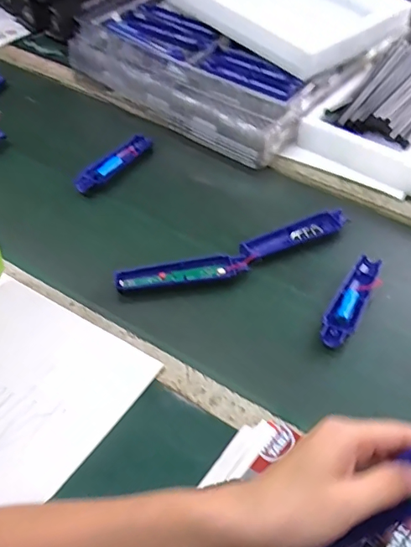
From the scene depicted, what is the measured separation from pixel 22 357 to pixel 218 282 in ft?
0.846

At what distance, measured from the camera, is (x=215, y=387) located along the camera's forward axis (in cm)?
54.5

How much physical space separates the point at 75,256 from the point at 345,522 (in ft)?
2.001

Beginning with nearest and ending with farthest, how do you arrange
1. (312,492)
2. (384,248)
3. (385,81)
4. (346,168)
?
(312,492) < (384,248) < (346,168) < (385,81)

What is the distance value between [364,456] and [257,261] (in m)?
0.395

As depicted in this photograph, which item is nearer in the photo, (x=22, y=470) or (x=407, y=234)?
(x=22, y=470)

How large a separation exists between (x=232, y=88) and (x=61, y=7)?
0.442m

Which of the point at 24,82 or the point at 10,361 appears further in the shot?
the point at 24,82

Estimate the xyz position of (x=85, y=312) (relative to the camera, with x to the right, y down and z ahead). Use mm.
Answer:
(-148, 50, 614)

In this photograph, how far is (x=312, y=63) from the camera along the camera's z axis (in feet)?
2.904

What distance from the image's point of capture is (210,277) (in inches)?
25.98

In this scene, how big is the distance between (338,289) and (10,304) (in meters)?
0.411

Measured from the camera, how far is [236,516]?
27.5cm

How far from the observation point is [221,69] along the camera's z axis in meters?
0.935

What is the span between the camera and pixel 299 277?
670 millimetres

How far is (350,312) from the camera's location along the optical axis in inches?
24.53

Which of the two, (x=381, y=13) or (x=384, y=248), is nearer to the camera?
(x=384, y=248)

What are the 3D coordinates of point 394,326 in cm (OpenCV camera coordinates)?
(23.4, 6.7, 62.3)

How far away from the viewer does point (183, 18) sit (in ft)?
3.430

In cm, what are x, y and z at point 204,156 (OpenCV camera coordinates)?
(-0.3, -18.9, 87.5)

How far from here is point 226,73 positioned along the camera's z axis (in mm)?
931

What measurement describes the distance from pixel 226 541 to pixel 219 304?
399mm

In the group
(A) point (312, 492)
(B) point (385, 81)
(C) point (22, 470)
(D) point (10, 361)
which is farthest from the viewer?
(B) point (385, 81)
